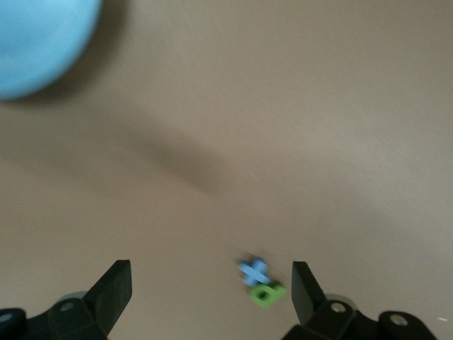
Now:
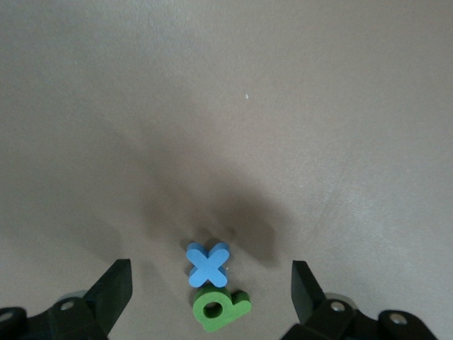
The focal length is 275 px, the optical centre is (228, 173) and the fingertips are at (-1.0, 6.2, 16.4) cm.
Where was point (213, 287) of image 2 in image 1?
[260, 283]
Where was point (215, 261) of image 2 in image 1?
[258, 269]
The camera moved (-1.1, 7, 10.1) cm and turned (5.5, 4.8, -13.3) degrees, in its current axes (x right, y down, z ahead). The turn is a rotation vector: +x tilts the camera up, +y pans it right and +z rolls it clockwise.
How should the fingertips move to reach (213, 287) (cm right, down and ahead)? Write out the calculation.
Match in image 1: (260, 283)
Lens distortion: small
With the camera's turn undone = (260, 283) rotated by (-5.5, -4.8, 13.3) degrees = (208, 316)
Parallax in y = 316 − 287 = 29 px
Pixels from centre = 316 − 173 = 143 px
Depth = (focal length × move down − pixels from centre × move ahead) / parallax = (275 × 7 − 143 × 10.1) / 29 = (1925 − 1444.3) / 29 = 480.7 / 29 = 16.6 cm
Right of the camera = (x − centre x) × depth / focal length = (213 − 228) × 16.6 / 275 = -0.9 cm
Down from the camera = (y − centre y) × depth / focal length = (287 − 173) × 16.6 / 275 = 6.9 cm
Offset = (right, down, depth) − fingertips = (-0.9, 6.9, 16.6) − (-1.0, 6.2, 16.4) = (0.1, 0.7, 0.2) cm
Is that point where the fingertips would close? yes
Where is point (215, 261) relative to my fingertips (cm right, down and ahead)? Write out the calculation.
Match in image 1: (258, 269)
Lens distortion: small
With the camera's turn undone = (258, 269) rotated by (-5.5, -4.8, 13.3) degrees = (209, 301)
Parallax in y = 301 − 261 = 40 px
Pixels from centre = 301 − 173 = 128 px
Depth = (focal length × move down − pixels from centre × move ahead) / parallax = (275 × 7 − 128 × 10.1) / 40 = (1925 − 1292.8) / 40 = 632.2 / 40 = 15.8 cm
Right of the camera = (x − centre x) × depth / focal length = (215 − 228) × 15.8 / 275 = -0.7 cm
Down from the camera = (y − centre y) × depth / focal length = (261 − 173) × 15.8 / 275 = 5.1 cm
Offset = (right, down, depth) − fingertips = (-0.7, 5.1, 15.8) − (-1.0, 6.2, 16.4) = (0.3, -1.1, -0.6) cm
Is that point where the fingertips would close? maybe
